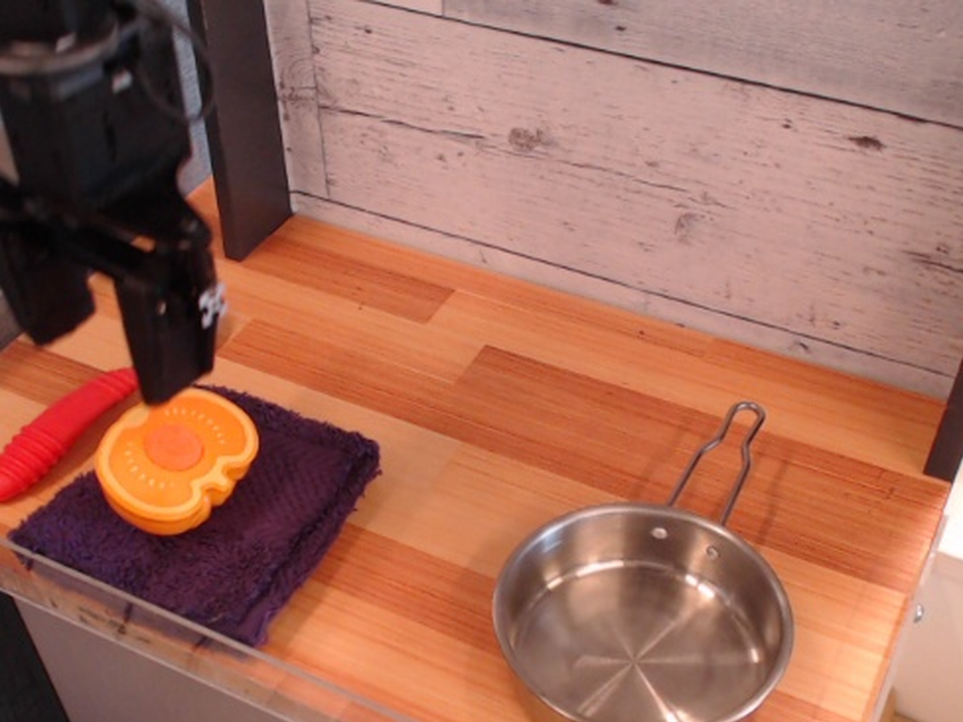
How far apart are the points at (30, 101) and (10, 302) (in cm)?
8.8
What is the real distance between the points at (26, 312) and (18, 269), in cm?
1.6
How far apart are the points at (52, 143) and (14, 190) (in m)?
0.05
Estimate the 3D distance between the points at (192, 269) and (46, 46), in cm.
6.9
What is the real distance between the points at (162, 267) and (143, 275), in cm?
0.6
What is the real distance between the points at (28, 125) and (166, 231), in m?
0.05
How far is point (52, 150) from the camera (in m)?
0.34
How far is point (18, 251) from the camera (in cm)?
38.4
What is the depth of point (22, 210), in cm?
38.0
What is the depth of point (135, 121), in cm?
34.9
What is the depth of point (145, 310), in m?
0.35
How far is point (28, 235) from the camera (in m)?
0.38
